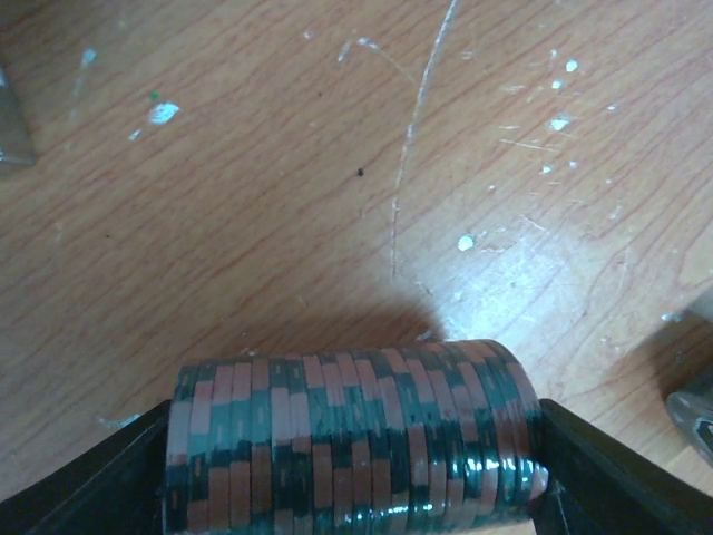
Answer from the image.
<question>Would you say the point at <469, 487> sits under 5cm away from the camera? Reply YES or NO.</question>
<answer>NO</answer>
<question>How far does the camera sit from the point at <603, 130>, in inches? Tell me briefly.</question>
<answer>Measured from the camera, the point at <603, 130> is 4.7in away.</answer>
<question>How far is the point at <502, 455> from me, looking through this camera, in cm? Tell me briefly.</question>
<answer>The point at <502, 455> sits 7.9cm from the camera.</answer>
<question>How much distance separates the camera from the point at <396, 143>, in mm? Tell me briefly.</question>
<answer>The z-distance from the camera to the point at <396, 143> is 108mm.</answer>
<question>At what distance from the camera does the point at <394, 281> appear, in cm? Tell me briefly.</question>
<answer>Looking through the camera, the point at <394, 281> is about 11.3cm away.</answer>
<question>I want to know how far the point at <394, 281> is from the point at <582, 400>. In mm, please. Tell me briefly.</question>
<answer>The point at <582, 400> lies at a distance from the point at <394, 281> of about 71mm.</answer>
